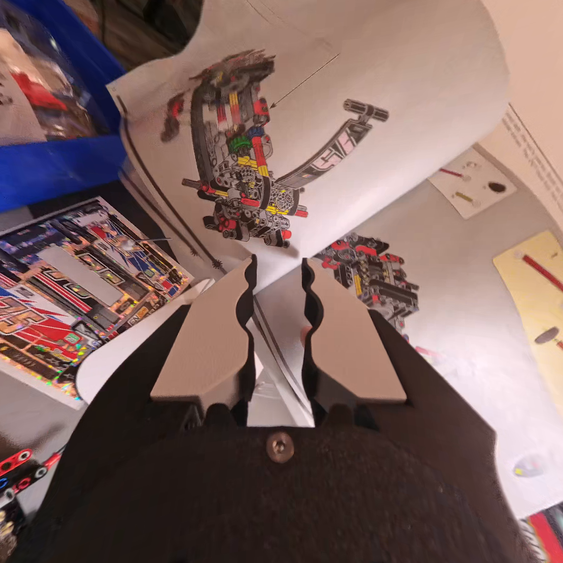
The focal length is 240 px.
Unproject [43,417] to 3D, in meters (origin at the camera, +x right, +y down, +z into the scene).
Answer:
(-0.194, 0.111, 0.193)

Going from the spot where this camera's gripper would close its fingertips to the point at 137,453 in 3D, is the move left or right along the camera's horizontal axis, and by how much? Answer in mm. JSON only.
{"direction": "left", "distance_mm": 30}

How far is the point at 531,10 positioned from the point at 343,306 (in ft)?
0.888

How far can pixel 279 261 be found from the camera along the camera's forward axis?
15.7cm

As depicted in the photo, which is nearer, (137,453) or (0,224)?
(137,453)

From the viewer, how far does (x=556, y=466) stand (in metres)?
0.170

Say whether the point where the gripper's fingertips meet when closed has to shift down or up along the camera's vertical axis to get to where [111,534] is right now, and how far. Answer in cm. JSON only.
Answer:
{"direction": "down", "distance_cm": 5.6}

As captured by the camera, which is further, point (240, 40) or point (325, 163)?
point (240, 40)

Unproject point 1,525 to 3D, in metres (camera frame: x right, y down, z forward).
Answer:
(-0.166, 0.144, 0.140)

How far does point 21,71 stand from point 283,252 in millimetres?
320

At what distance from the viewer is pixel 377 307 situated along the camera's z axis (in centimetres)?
15.7

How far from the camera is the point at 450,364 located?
16.3cm

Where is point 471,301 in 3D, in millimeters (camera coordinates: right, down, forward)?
(127, 14, 157)

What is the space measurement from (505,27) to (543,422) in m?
0.284

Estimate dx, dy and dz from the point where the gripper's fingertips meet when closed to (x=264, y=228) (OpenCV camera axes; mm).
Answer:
(-11, -20, 1)

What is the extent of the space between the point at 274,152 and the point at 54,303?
0.254 m

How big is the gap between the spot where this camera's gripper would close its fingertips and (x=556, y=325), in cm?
18.5

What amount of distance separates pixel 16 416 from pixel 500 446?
362 mm

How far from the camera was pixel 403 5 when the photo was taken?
144 mm

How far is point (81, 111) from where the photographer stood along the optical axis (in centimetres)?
27.9

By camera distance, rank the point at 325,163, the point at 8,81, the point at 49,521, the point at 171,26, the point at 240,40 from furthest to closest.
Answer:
the point at 171,26
the point at 8,81
the point at 240,40
the point at 325,163
the point at 49,521

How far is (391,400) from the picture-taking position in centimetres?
6.3

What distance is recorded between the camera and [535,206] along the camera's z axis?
0.488 ft

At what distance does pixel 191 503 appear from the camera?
1.66 inches

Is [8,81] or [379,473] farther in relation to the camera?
[8,81]

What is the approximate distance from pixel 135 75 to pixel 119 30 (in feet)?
9.386

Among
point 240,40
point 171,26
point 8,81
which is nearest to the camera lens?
point 240,40
